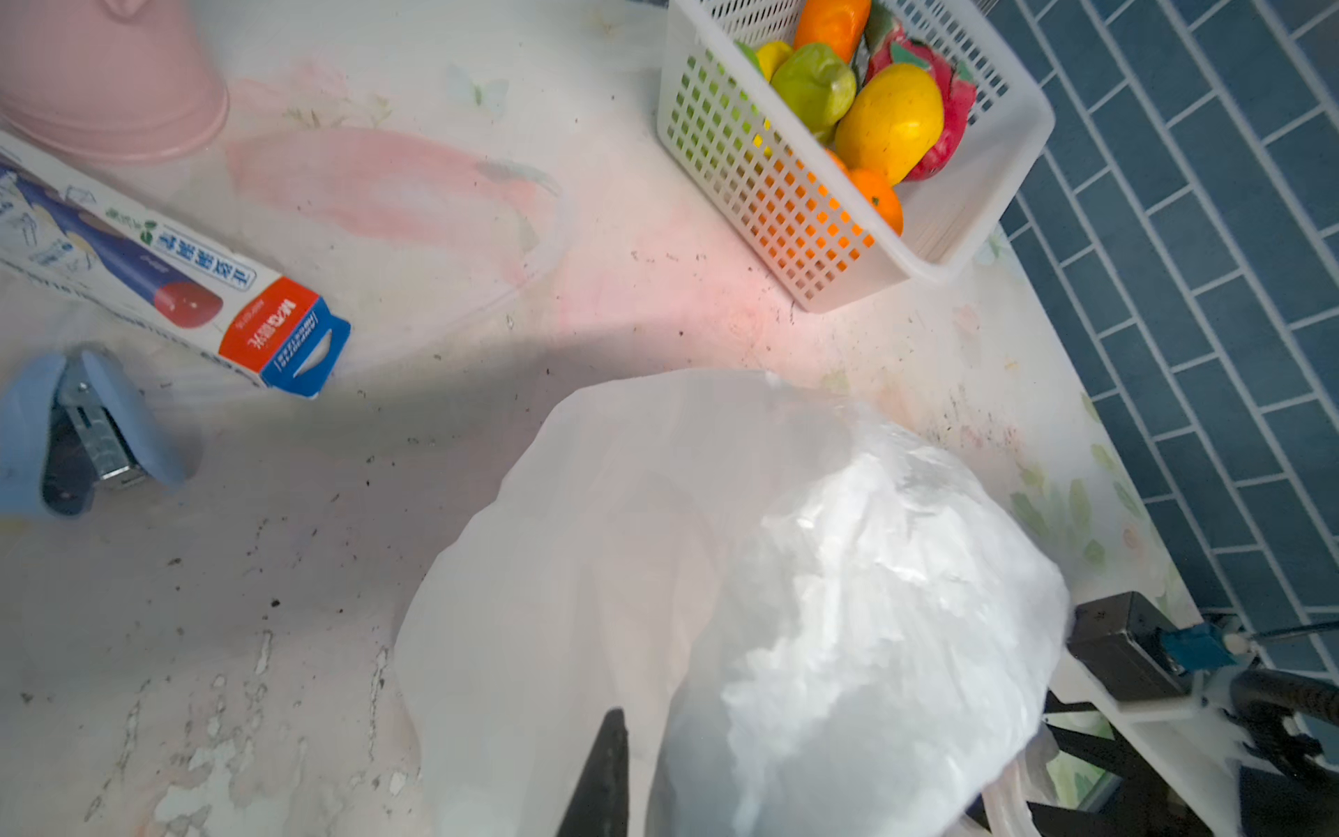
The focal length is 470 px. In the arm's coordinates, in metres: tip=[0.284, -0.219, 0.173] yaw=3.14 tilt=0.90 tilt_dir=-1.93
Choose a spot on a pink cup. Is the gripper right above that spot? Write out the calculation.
Pink cup: at (114, 88)
Going straight down, the gripper lands at: (523, 667)
Offset right in the image ≈ -0.203 m
Offset up in the image ≈ 0.228 m
Image right, in the arm's axes = (cos(yaw), sin(yaw)) = (cos(3.14), sin(3.14)) = (-1.000, 0.002)
Image up, in the arm's axes = (-sin(yaw), cos(yaw)) = (-0.002, -1.000)
Move = offset right * image right + offset up * image up = -0.203 * (-1.000, 0.002) + 0.228 * (-0.002, -1.000) = (0.203, -0.228) m
Goal = tip + move = (0.284, -0.219) + (0.203, -0.228) = (0.487, -0.447) m
Length of the move = sqrt(0.203^2 + (-0.228)^2) = 0.305 m
Lined up (within 0.02 m)? 0.305 >= 0.02, so no
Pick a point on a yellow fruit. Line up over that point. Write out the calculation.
Yellow fruit: at (890, 126)
Going straight down, the gripper lands at: (523, 667)
Offset right in the image ≈ 0.220 m
Offset up in the image ≈ 0.348 m
Image right, in the arm's axes = (cos(yaw), sin(yaw)) = (cos(3.14), sin(3.14)) = (-1.000, 0.002)
Image up, in the arm's axes = (-sin(yaw), cos(yaw)) = (-0.002, -1.000)
Move = offset right * image right + offset up * image up = 0.220 * (-1.000, 0.002) + 0.348 * (-0.002, -1.000) = (-0.221, -0.348) m
Goal = tip + move = (0.284, -0.219) + (-0.221, -0.348) = (0.063, -0.567) m
Length of the move = sqrt((-0.221)^2 + (-0.348)^2) = 0.412 m
Lined up before moving (within 0.02 m)? 0.412 >= 0.02, so no
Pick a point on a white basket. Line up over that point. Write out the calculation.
White basket: at (732, 132)
Going straight down, the gripper lands at: (523, 667)
Offset right in the image ≈ 0.097 m
Offset up in the image ≈ 0.314 m
Image right, in the arm's axes = (cos(yaw), sin(yaw)) = (cos(3.14), sin(3.14)) = (-1.000, 0.002)
Image up, in the arm's axes = (-sin(yaw), cos(yaw)) = (-0.002, -1.000)
Move = offset right * image right + offset up * image up = 0.097 * (-1.000, 0.002) + 0.314 * (-0.002, -1.000) = (-0.098, -0.314) m
Goal = tip + move = (0.284, -0.219) + (-0.098, -0.314) = (0.186, -0.533) m
Length of the move = sqrt((-0.098)^2 + (-0.314)^2) = 0.329 m
Lined up before moving (within 0.02 m)? 0.329 >= 0.02, so no
